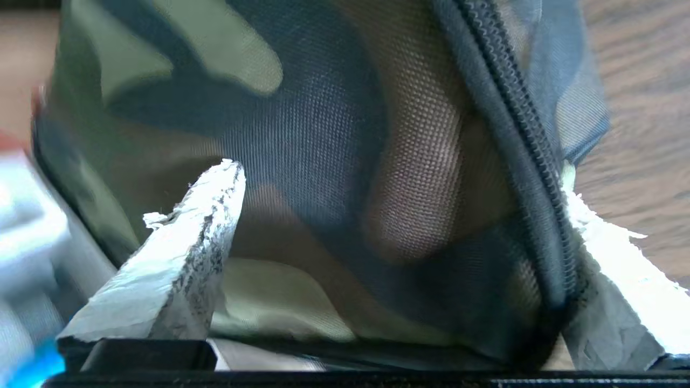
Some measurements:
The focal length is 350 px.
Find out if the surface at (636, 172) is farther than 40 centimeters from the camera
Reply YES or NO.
NO
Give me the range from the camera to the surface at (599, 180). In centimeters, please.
20.5 centimeters
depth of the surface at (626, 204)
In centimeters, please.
20.2 centimeters
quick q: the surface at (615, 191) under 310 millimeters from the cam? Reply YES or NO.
YES
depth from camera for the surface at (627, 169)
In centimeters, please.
19.5 centimeters
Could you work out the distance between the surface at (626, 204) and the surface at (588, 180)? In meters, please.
0.024 meters
